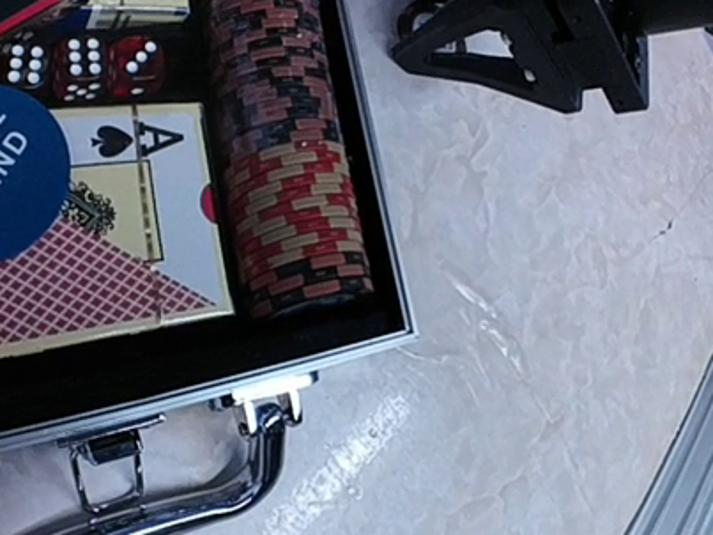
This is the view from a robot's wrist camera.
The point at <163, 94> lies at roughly 0.181 meters from the camera.
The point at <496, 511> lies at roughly 0.248 meters from the camera.
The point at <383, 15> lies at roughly 0.268 meters from the camera.
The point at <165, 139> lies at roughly 0.174 meters from the camera.
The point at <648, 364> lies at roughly 0.334 meters from the camera.
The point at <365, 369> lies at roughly 0.227 meters from the camera.
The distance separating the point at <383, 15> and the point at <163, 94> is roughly 0.127 meters.
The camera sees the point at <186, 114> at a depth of 0.180 meters.
